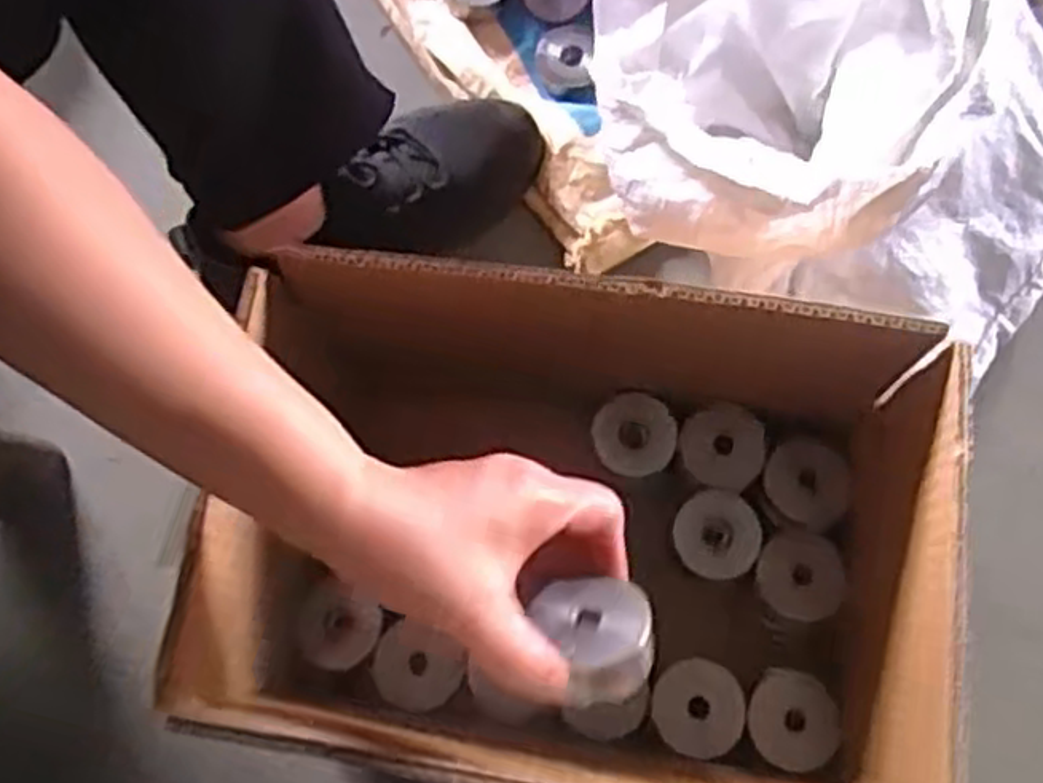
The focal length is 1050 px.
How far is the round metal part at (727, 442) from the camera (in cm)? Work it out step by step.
Edge pixels: (724, 403), (724, 490)
Real size: about 4.9 cm
Apparent size = 490 - 403 = 87 px
Depth = focal length * real size / apparent size = 1050 * 4.9 / 87 = 59.1 cm
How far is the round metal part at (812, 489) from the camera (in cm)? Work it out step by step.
Edge pixels: (806, 437), (806, 529)
Real size: about 5.1 cm
Apparent size = 529 - 437 = 92 px
Depth = focal length * real size / apparent size = 1050 * 5.1 / 92 = 58.2 cm
